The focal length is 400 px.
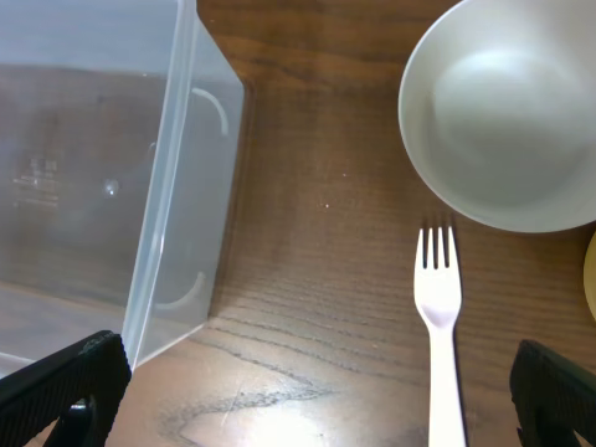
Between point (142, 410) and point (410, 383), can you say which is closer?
point (410, 383)

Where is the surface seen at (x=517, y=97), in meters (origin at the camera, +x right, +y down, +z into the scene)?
(0.126, -0.072, 0.224)

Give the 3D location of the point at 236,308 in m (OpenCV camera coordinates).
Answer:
(-0.038, 0.053, 0.253)

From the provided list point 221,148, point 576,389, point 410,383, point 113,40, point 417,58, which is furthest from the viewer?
point 113,40

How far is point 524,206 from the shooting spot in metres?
0.217

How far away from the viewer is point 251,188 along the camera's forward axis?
10.11 inches

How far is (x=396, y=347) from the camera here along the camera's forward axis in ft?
0.758

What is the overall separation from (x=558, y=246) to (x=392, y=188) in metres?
0.096

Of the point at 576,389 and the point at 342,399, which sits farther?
the point at 342,399

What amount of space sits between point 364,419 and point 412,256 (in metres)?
0.099

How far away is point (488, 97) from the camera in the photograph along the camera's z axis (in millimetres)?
227

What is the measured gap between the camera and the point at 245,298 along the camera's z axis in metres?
0.252

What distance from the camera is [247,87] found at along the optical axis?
0.262 m

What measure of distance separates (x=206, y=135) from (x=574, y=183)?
20.3 centimetres

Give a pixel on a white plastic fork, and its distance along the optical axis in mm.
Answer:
(441, 335), 224 mm

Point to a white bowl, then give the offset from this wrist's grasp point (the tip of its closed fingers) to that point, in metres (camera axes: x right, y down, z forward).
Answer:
(538, 112), offset (0.133, -0.097, 0.126)

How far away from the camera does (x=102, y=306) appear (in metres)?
0.271

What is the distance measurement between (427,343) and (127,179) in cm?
21.7

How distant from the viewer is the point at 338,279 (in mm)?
241
